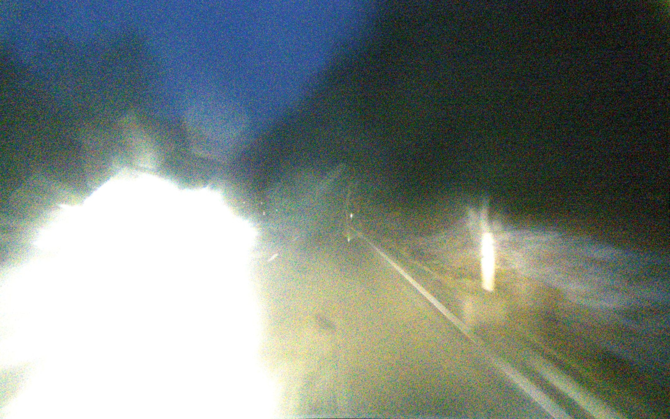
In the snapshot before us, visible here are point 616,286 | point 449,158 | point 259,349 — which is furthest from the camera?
point 449,158

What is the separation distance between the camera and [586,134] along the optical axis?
55.8 feet

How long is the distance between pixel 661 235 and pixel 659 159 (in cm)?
383

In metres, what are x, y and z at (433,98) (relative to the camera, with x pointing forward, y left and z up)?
(29.61, -4.90, 5.38)

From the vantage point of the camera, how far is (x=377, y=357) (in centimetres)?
611

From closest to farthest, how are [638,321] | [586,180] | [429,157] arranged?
[638,321] < [586,180] < [429,157]

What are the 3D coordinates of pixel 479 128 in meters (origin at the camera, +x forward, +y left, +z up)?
(29.37, -7.24, 3.84)

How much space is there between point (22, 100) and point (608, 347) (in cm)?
3962

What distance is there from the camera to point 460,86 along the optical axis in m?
29.8

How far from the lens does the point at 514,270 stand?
491 inches

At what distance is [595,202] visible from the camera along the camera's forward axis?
1535cm

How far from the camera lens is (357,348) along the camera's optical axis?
6436mm

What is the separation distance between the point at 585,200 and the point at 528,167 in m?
3.75

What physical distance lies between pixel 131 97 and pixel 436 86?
39960 mm

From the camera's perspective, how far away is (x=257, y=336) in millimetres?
6859

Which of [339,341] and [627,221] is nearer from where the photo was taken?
[339,341]

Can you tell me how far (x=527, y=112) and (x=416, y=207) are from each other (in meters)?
25.2

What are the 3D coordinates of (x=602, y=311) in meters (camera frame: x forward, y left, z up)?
(8.35, -3.88, -1.48)

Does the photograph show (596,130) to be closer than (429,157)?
Yes

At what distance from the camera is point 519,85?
20.1m

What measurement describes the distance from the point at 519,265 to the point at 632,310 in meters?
4.63

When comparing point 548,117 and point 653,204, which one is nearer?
point 653,204

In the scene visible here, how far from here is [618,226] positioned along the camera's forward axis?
1301 centimetres
